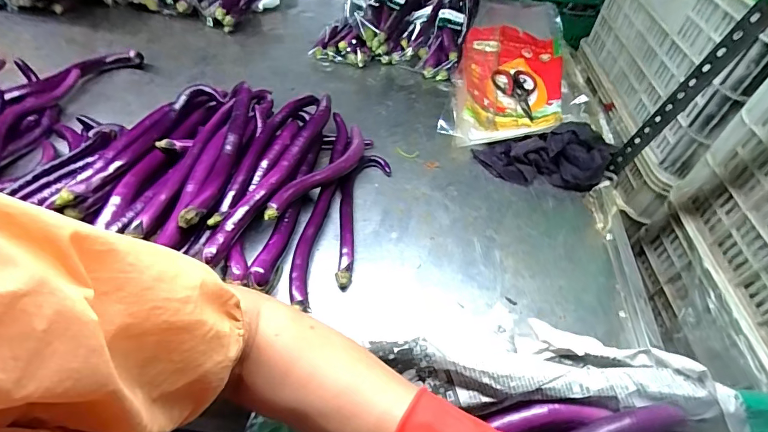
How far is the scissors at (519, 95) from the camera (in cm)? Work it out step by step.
Edges: (491, 76), (533, 117)
Actual size across the line of sight ≈ 12.4 cm
Size in the image = √((533 − 491)² + (117 − 76)²) = 59 px
Focal length ≈ 420 px
Distance = focal length × actual size ÷ size in the image = 420 × 12.4 ÷ 59 = 88.3 cm
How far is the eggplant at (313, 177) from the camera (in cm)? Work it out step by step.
Edges: (266, 220), (362, 135)
Actual size across the line of sight ≈ 20.1 cm
Size in the image = √((362 − 266)² + (220 − 135)²) = 128 px
Distance = focal length × actual size ÷ size in the image = 420 × 20.1 ÷ 128 = 66.0 cm
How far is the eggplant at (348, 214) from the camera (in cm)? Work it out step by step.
Edges: (385, 159), (338, 286)
Actual size across the line of sight ≈ 21.1 cm
Size in the image = √((385 − 338)² + (286 − 159)²) = 135 px
Distance = focal length × actual size ÷ size in the image = 420 × 21.1 ÷ 135 = 65.6 cm
